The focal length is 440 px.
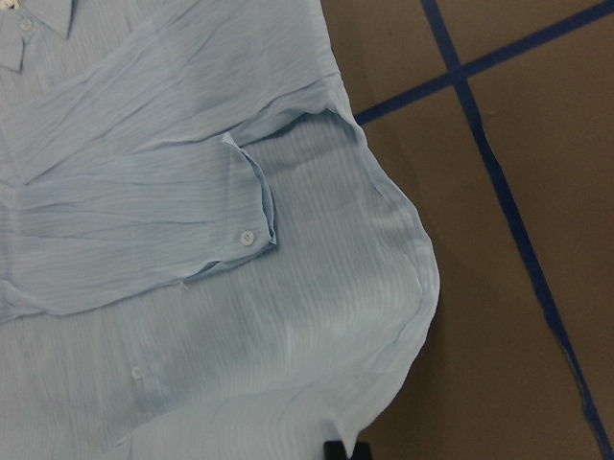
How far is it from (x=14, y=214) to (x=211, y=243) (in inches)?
9.11

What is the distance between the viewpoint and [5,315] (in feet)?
1.52

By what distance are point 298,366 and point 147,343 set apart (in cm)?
15.2

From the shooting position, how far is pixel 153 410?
16.22 inches

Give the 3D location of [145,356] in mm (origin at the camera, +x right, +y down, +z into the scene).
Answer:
(-152, 120, 415)

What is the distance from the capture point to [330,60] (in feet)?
1.13

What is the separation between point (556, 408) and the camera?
0.31m

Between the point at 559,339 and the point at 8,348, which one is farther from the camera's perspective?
the point at 8,348

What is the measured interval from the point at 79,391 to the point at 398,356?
348 millimetres

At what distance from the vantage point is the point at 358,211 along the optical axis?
35.1cm

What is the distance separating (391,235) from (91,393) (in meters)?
0.33

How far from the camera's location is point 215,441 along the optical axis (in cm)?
19.1

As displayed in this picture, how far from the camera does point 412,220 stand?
0.34 metres

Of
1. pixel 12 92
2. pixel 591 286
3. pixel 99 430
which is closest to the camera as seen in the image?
pixel 591 286

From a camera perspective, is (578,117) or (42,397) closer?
(578,117)

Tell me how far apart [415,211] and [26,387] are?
1.420 feet

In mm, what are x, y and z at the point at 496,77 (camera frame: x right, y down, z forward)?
(137, -110, 322)

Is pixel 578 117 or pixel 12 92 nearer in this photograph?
pixel 578 117

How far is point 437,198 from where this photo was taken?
335mm

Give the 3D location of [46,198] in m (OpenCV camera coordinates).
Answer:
(-0.264, -0.030, 0.446)

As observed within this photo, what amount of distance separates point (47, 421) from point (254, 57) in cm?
41.4

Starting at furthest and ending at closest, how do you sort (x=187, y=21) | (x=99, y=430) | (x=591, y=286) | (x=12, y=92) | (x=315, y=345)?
(x=12, y=92) > (x=99, y=430) > (x=187, y=21) > (x=315, y=345) > (x=591, y=286)

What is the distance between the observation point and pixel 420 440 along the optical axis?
0.34 m
